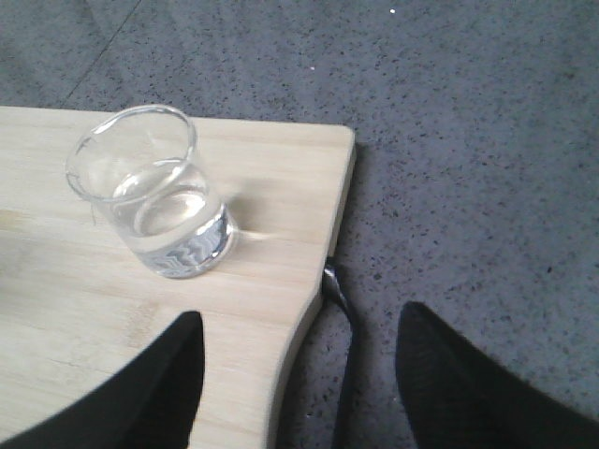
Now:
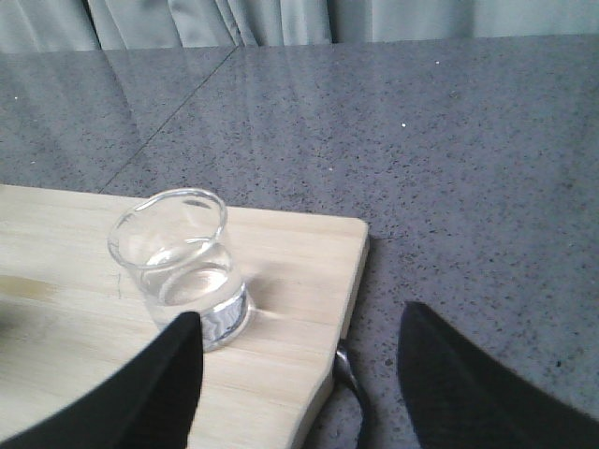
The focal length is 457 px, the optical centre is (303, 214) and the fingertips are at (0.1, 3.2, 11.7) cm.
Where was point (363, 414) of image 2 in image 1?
[352, 330]
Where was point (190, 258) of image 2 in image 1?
[161, 186]
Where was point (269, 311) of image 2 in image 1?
[252, 232]
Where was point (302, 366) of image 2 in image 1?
[290, 287]
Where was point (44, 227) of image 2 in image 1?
[4, 150]
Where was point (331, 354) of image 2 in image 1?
[319, 273]
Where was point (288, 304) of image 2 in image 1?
[272, 223]
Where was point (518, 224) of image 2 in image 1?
[514, 123]
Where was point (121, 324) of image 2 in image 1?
[98, 252]
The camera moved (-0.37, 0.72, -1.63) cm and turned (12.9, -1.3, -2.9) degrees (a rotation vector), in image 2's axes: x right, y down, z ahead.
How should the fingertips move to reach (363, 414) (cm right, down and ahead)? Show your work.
Same point in image 1: (352, 330)
Lens distortion: small
Corrected for the turn = (352, 330) rotated by (-12.9, 1.3, 2.9) degrees = (358, 452)
Disparity in y = 452 - 414 = 38 px
Pixels from centre = 452 - 214 = 238 px
Depth = (focal length · move down - pixels from centre · move ahead) / disparity = (457 · 0.72 - 238 · (-1.63)) / 38 = (329.04 - (-387.94)) / 38 = 716.98 / 38 = 18.9 cm
Right of the camera = (x - centre x) · depth / focal length = (363 - 303) · 18.9 / 457 = 2.5 cm
Down from the camera = (y - centre y) · depth / focal length = (414 - 214) · 18.9 / 457 = 8.3 cm
Offset = (right, down, depth) - fingertips = (2.5, 8.3, 18.9) - (0.1, 3.2, 11.7) = (2.4, 5.1, 7.2) cm
Would the fingertips close on that exact spot? no
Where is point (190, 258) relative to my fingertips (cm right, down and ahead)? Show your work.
Same point in image 1: (161, 186)
Lens distortion: small
Corrected for the turn = (161, 186) rotated by (-12.9, 1.3, 2.9) degrees = (170, 282)
Disparity in y = 282 - 258 = 24 px
Pixels from centre = 282 - 214 = 68 px
Depth = (focal length · move down - pixels from centre · move ahead) / disparity = (457 · 0.72 - 68 · (-1.63)) / 24 = (329.04 - (-110.84)) / 24 = 439.88 / 24 = 18.3 cm
Right of the camera = (x - centre x) · depth / focal length = (190 - 303) · 18.3 / 457 = -4.5 cm
Down from the camera = (y - centre y) · depth / focal length = (258 - 214) · 18.3 / 457 = 1.8 cm
Offset = (right, down, depth) - fingertips = (-4.5, 1.8, 18.3) - (0.1, 3.2, 11.7) = (-4.6, -1.4, 6.6) cm
Would the fingertips close on that exact spot? no
